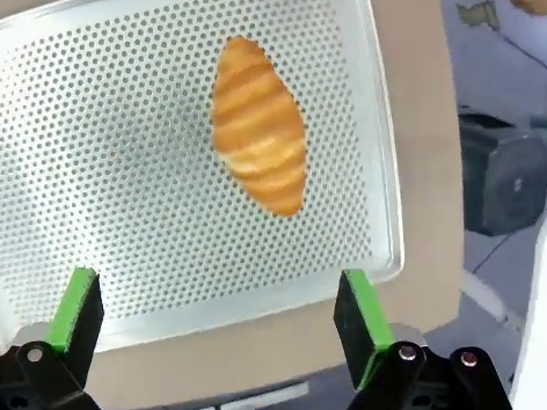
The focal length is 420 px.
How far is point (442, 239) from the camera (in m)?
0.389
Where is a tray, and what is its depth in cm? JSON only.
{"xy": [80, 130], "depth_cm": 33.3}
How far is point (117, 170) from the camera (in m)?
0.345
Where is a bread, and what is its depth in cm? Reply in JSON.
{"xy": [259, 140], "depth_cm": 30.2}
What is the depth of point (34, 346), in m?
0.091
